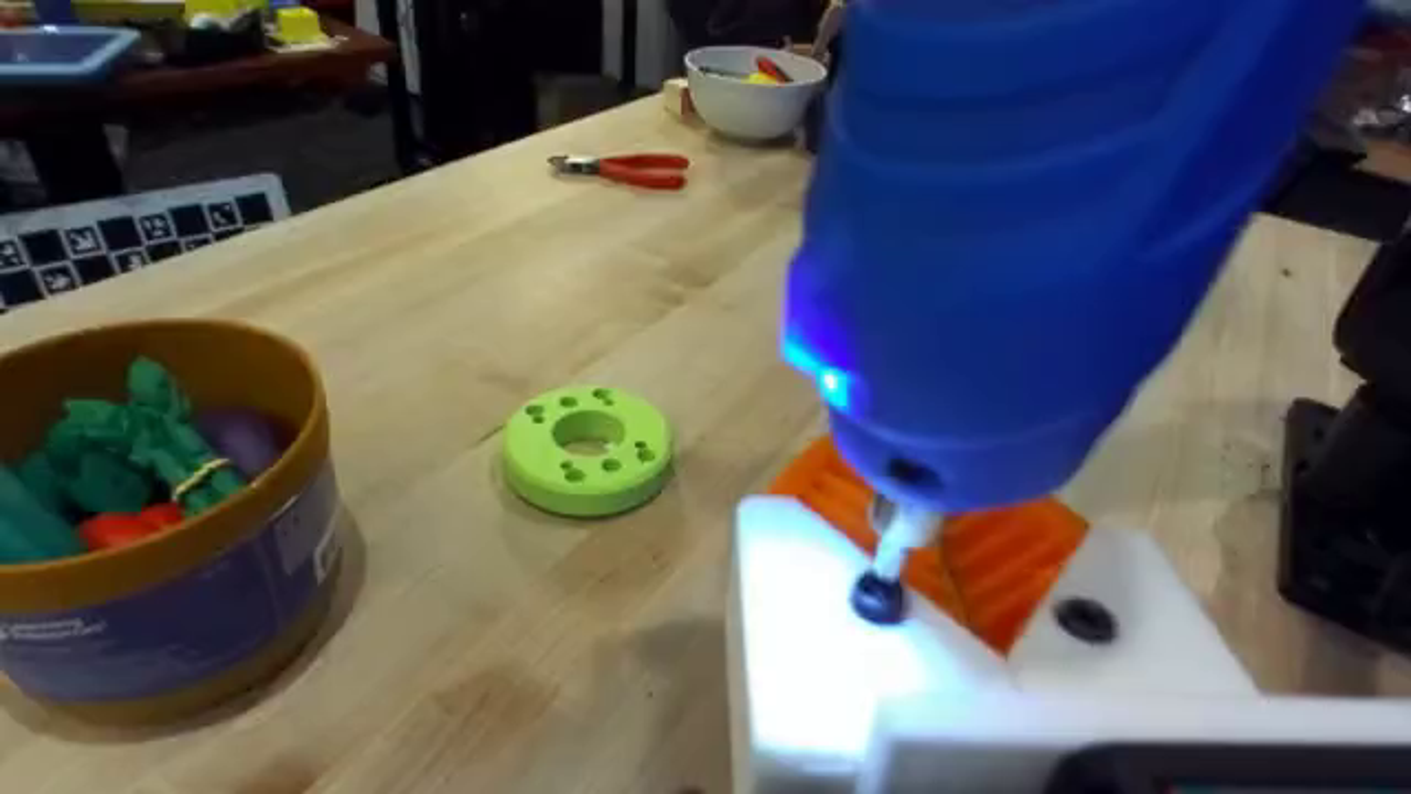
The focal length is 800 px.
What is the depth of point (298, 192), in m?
2.840
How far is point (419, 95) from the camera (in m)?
2.698
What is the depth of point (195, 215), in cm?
138.6
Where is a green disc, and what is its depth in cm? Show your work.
Location: (585, 433)
Endpoints: (505, 451), (671, 451)
Apparent size = 671 - 505 = 166 px
Real size ~ 8.2 cm
Depth = focal length * real size / apparent size = 800 * 8.2 / 166 = 39.5 cm
